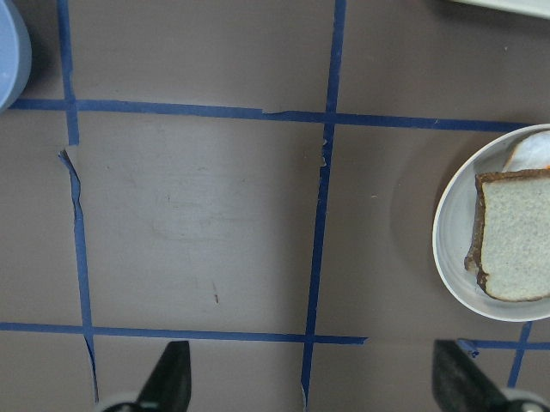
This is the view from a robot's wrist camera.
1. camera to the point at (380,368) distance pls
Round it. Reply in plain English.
Maybe 45 cm.
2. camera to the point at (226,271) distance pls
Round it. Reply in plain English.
Maybe 41 cm.
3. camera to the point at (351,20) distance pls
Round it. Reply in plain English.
Maybe 35 cm.
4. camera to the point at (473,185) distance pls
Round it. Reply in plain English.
Maybe 39 cm.
